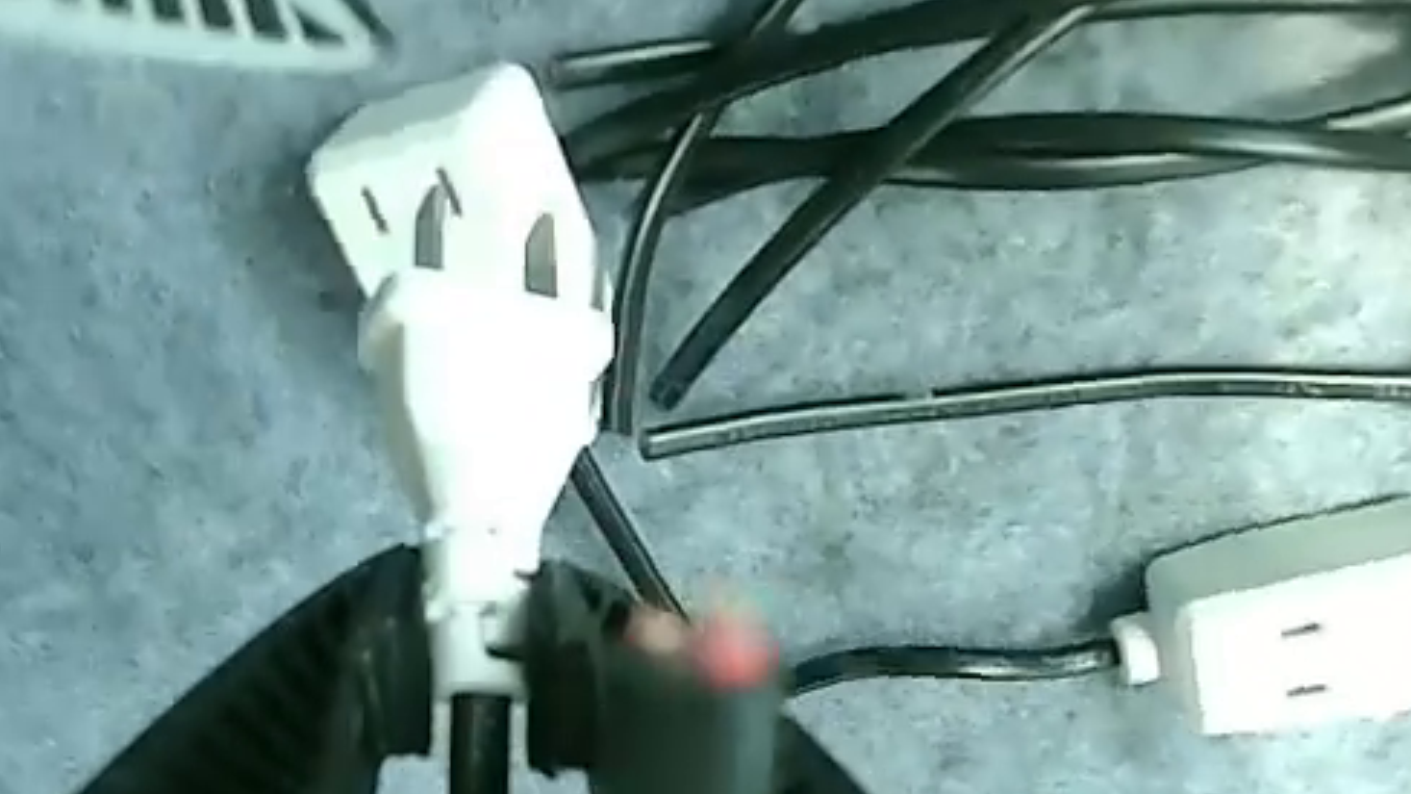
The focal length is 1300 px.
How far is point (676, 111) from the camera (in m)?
0.180
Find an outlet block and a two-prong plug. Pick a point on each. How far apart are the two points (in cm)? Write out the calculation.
Outlet block: pixel (1320, 630), depth ≈ 20.7 cm
Two-prong plug: pixel (486, 402), depth ≈ 13.6 cm
Offset in the image plane ≈ 13.3 cm
Depth offset = 20.7 - 13.6 = 7.1 cm
Distance = √(offset in the image plane² + depth offset²) = √(13.3² + 7.1²) = 15.1 cm
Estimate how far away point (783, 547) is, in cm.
22.0
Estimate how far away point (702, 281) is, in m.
0.201
